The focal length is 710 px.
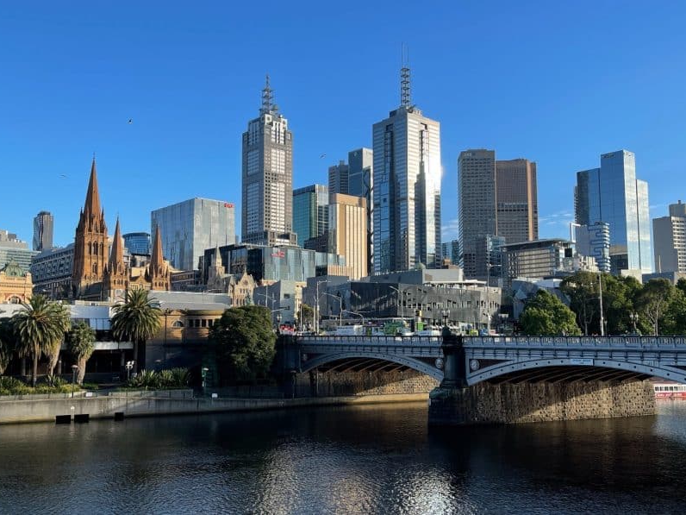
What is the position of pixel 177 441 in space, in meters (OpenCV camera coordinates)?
(-17.60, 19.46, 74.44)

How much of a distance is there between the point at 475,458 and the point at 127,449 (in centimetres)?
3386

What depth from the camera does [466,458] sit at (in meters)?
66.9

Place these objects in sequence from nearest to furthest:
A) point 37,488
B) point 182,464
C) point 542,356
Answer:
point 37,488 < point 182,464 < point 542,356

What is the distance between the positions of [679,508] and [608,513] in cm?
518

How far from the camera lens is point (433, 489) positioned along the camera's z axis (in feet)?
183

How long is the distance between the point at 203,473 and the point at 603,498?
104 feet

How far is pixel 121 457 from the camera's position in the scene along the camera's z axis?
6502 centimetres

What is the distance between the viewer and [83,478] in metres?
56.9

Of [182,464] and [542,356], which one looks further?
[542,356]

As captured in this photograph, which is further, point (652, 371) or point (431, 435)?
point (431, 435)

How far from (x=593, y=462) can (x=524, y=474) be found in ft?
27.8

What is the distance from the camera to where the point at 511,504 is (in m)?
51.3

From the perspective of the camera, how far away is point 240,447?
71992 mm

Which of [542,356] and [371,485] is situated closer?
[371,485]

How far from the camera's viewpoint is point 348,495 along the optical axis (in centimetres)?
5355

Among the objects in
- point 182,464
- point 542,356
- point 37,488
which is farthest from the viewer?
point 542,356

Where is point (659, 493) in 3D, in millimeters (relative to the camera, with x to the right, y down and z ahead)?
(23746, 17665, 53974)

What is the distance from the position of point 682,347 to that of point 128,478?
162 feet

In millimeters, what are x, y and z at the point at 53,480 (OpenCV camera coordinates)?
(-23168, 17814, 55923)

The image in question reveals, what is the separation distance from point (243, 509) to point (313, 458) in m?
17.8

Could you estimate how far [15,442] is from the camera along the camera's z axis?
2791 inches

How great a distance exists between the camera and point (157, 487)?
5478cm
